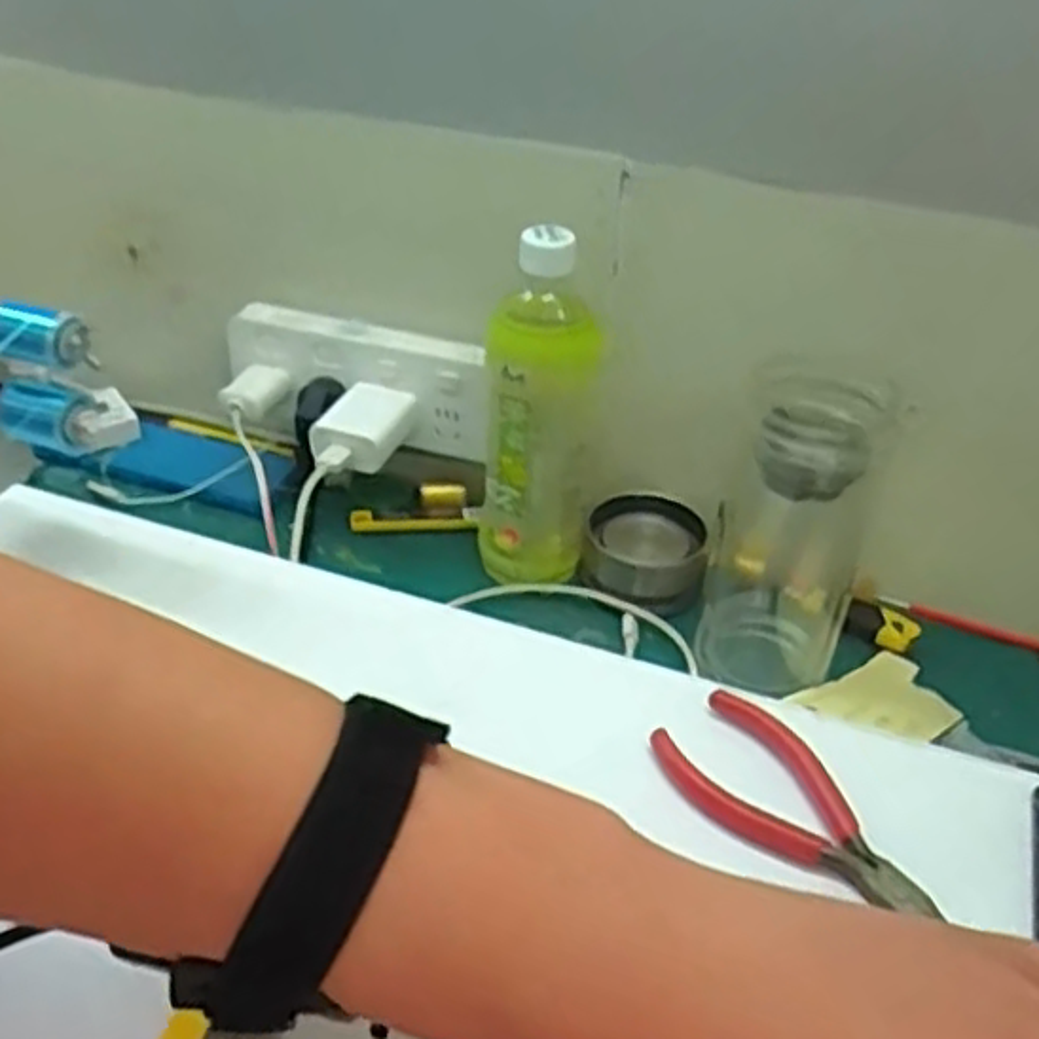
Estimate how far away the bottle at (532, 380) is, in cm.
63.9
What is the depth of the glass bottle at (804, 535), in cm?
59.9
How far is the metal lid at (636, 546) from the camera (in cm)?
68.1
